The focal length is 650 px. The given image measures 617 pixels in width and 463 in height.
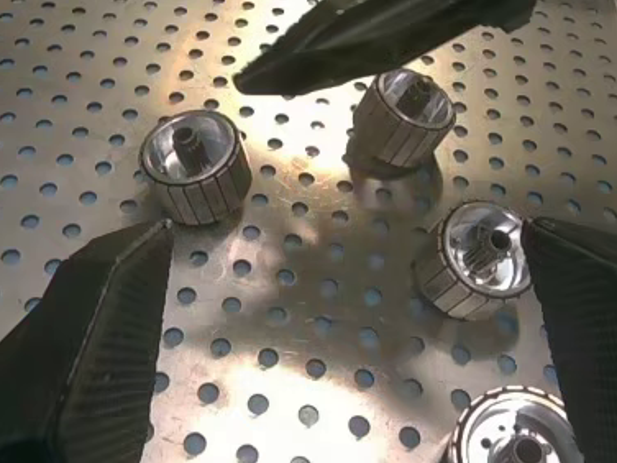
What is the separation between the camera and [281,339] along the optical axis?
205 mm

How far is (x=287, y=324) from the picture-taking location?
0.683 feet

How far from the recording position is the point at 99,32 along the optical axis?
279 millimetres

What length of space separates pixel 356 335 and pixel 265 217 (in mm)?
54

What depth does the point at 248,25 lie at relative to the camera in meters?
0.296

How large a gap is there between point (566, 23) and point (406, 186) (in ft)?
0.518

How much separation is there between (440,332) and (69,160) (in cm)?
14.7

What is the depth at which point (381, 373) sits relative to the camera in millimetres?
203

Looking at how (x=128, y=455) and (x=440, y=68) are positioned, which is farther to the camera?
(x=440, y=68)

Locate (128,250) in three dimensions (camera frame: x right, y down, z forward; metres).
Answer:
(-0.023, 0.003, 0.084)

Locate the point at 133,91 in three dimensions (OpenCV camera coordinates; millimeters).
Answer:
(-72, -58, 260)

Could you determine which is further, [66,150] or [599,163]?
[599,163]

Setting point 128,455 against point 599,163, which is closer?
point 128,455

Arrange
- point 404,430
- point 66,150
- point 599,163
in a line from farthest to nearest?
point 599,163, point 66,150, point 404,430

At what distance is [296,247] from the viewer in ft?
0.745

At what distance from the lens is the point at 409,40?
16.4 centimetres

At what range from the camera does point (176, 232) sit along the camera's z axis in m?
0.222

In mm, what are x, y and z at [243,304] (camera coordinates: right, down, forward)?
(-21, 24, 210)

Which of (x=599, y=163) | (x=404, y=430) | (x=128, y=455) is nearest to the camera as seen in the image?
(x=128, y=455)

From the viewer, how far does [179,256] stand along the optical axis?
21.7cm

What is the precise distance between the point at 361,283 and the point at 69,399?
0.540ft

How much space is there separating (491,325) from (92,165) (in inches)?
5.97

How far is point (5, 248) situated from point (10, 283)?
0.045 ft
